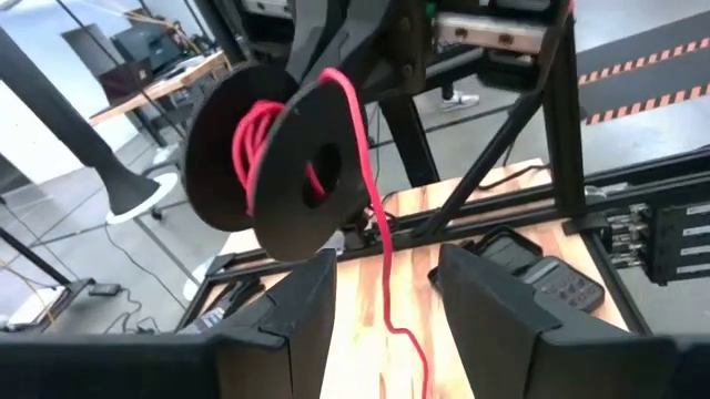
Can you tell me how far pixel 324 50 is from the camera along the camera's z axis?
155mm

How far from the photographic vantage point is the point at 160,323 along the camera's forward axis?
216.0cm

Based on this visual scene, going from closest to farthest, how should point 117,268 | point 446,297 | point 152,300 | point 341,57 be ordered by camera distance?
point 446,297, point 341,57, point 152,300, point 117,268

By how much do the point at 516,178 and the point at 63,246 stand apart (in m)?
4.615

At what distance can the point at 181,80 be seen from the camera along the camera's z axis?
2533 mm

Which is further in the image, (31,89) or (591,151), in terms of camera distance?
(591,151)

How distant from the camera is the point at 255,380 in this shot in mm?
43

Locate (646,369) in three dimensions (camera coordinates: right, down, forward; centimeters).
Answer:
(3.2, 1.9, 4.0)

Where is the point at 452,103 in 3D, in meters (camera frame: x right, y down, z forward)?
(0.735, -0.777, 2.799)

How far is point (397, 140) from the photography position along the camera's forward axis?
103.1 cm

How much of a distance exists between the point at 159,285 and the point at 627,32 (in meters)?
3.840

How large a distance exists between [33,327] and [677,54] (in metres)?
4.430

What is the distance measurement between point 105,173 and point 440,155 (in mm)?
1893

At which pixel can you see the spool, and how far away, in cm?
[291,161], 11.3 cm

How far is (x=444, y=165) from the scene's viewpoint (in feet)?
7.364

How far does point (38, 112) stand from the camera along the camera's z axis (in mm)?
1561

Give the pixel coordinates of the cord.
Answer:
[386,259]

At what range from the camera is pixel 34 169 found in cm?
396.7
